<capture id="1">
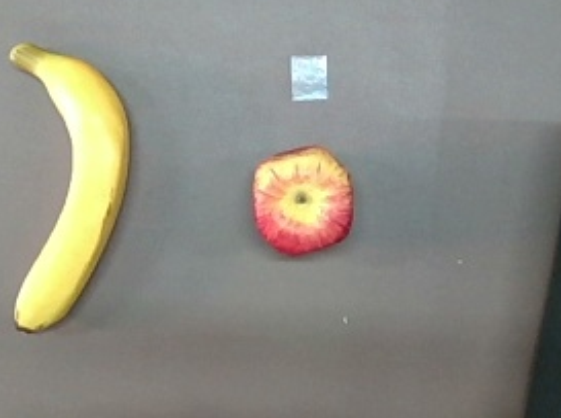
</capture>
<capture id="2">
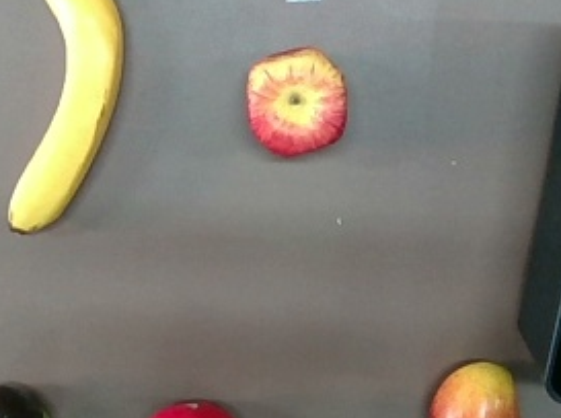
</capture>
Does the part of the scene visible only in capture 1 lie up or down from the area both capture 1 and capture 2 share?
Up.
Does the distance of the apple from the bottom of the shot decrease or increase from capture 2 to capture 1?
Decrease.
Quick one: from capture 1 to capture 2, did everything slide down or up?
Up.
